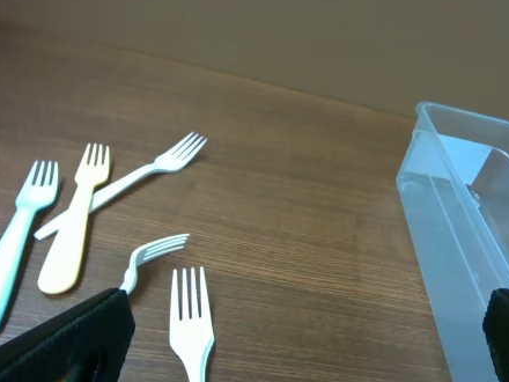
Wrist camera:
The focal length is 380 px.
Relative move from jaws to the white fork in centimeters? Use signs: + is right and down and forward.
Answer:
-7.8, 12.3, 11.5
